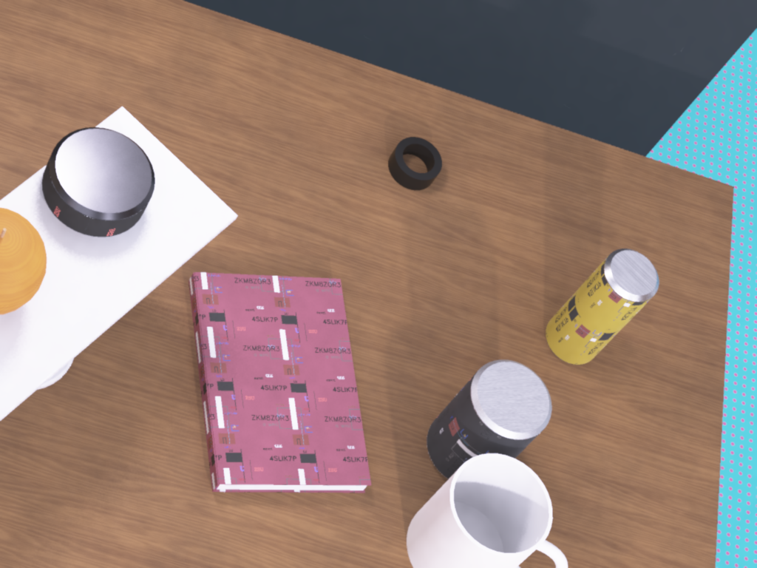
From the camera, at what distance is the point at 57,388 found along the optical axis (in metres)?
1.772

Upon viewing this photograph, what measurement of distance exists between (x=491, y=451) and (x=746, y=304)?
1.254m

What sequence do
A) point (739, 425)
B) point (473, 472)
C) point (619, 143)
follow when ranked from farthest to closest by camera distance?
point (739, 425) → point (619, 143) → point (473, 472)

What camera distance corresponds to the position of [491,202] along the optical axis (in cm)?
202.7

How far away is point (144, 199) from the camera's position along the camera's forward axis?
1674 millimetres

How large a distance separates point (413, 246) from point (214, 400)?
0.275 m

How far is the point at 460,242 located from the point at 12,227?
1.774 ft

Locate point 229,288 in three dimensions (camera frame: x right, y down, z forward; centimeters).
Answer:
(-13.0, 0.4, 185.8)

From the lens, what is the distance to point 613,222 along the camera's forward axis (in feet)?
6.783

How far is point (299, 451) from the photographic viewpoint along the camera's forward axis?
1805 mm

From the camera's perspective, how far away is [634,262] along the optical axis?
1.878m

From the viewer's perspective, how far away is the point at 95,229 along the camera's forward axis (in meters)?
1.669

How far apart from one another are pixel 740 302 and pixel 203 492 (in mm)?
1375

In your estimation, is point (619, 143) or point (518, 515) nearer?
point (518, 515)

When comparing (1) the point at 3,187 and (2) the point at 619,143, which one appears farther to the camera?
(2) the point at 619,143

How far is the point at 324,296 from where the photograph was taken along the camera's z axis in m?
1.889

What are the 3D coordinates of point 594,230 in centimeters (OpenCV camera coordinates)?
(20.8, -5.2, 205.5)
